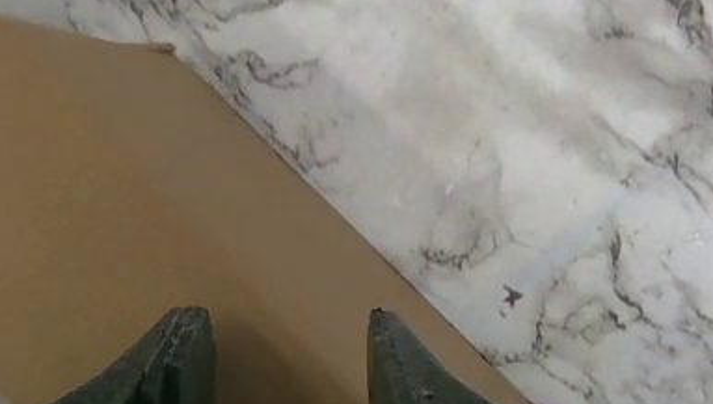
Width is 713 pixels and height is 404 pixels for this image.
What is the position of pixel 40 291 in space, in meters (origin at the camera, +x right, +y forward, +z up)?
(-0.063, 0.156, -0.018)

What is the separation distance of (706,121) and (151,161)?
15.8 cm

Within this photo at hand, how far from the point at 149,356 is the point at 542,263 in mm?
162

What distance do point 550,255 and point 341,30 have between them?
0.096 meters

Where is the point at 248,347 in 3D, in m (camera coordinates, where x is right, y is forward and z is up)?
(-0.023, 0.166, -0.030)

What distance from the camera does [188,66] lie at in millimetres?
271

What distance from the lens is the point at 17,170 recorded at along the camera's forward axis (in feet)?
0.549

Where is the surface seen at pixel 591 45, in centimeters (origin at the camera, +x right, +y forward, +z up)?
(6.9, 24.4, 4.6)

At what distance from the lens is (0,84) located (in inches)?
6.91

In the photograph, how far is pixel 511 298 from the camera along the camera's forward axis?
0.252 meters

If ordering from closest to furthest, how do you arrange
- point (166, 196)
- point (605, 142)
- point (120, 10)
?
point (166, 196) < point (605, 142) < point (120, 10)

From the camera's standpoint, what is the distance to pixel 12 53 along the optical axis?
18.0 cm

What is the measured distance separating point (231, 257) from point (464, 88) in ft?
0.353

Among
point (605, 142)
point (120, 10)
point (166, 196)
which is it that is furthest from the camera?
point (120, 10)

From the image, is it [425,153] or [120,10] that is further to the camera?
[120,10]

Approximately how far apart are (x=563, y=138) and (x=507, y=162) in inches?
0.70

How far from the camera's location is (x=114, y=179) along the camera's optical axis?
0.573 ft

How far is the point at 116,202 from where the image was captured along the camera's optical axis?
173 mm

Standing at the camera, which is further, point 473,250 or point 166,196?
point 473,250

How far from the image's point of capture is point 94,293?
0.160 metres

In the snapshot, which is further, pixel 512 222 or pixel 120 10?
pixel 120 10

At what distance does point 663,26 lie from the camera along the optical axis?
240 millimetres
